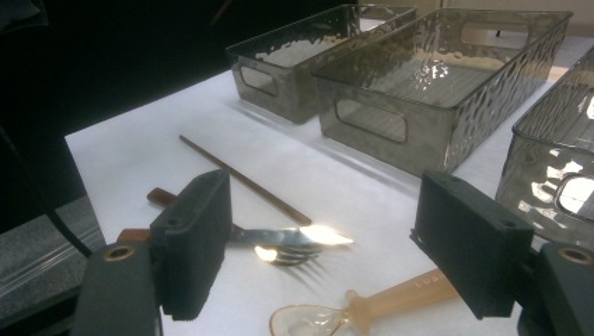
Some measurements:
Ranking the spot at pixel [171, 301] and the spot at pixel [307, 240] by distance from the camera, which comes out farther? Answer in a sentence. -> Seen from the camera, of the spot at pixel [171, 301] and the spot at pixel [307, 240] the further one is the spot at pixel [307, 240].
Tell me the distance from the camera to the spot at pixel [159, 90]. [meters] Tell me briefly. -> The spot at pixel [159, 90] sits 1.282 meters from the camera.
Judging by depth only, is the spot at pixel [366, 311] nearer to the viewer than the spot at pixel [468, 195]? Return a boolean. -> False
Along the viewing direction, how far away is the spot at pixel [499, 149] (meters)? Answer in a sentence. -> From the viewpoint of this photo, the spot at pixel [499, 149] is 0.293 meters away.
